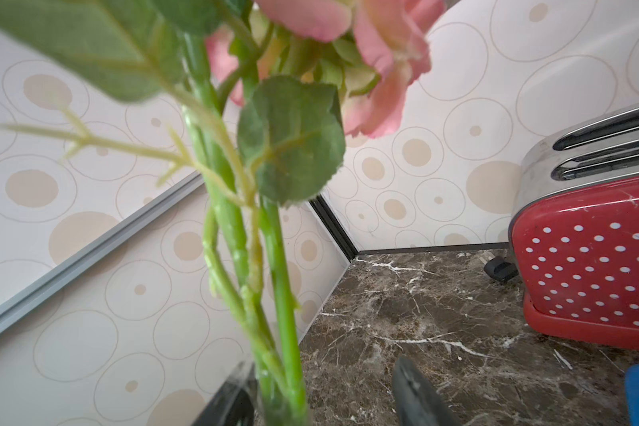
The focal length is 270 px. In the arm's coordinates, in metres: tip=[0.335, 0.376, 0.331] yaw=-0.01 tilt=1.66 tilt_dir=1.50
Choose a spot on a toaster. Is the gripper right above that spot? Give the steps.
Toaster: pixel (608, 227)
Where the gripper would land: (326, 372)
Offset right in the image ≈ 0.207 m
Offset up in the image ≈ 0.153 m
Image right, in the arm's axes = (cos(yaw), sin(yaw)) = (cos(-0.01), sin(-0.01)) = (1.000, -0.010)
Image up, in the arm's axes = (-sin(yaw), cos(yaw)) = (0.010, 1.000)
Move = offset right · image right + offset up · image up = 0.207 · (1.000, -0.010) + 0.153 · (0.010, 1.000) = (0.209, 0.151) m
New position = tip + move = (0.335, 0.376) + (0.209, 0.151) = (0.544, 0.527) m
Length of the move = √(0.209² + 0.151²) = 0.258 m
Lined up (within 0.02 m)? 0.258 ≥ 0.02, so no
